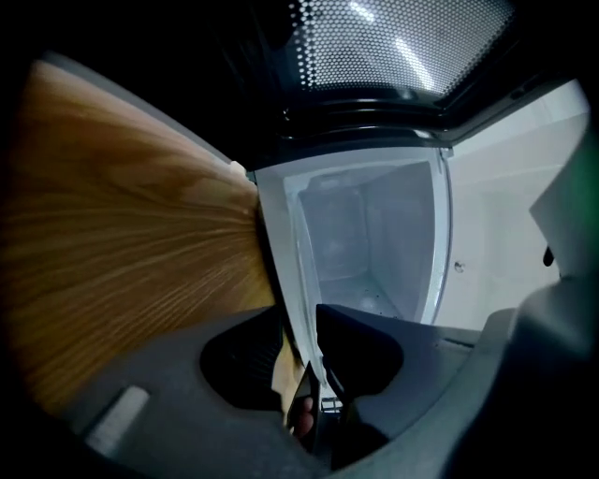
Please determine how far apart the surface at 228,166 and the surface at 421,200 are. Reply in plain English.
Roughly 22.3 centimeters.
Which one is more distant from the lens: the surface at 216,222 or the surface at 421,178? Reply in plain English.
Probably the surface at 421,178.
Work out how far the surface at 421,178 is from the surface at 328,158. Reply in plain English.
The distance is about 12.8 centimeters.
I'd like the distance from the camera to the surface at 328,158. Reply in plain English.
Estimated at 11.4 centimeters.
Need depth of the surface at 396,154 from the camera. Reply in plain English.
Looks like 10.7 centimeters.
What's the range from the camera to the surface at 228,166? Reply in plain English.
Estimated at 10.5 centimeters.
The surface at 421,200 is how far from the camera? Reply in plain English.
Depth: 14.6 centimeters.
